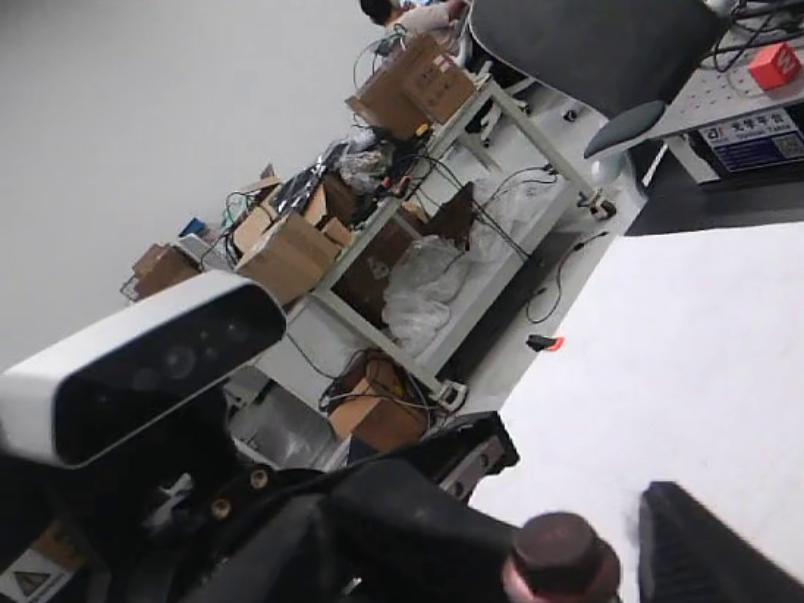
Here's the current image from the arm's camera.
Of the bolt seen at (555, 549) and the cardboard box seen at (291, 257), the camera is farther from the cardboard box.
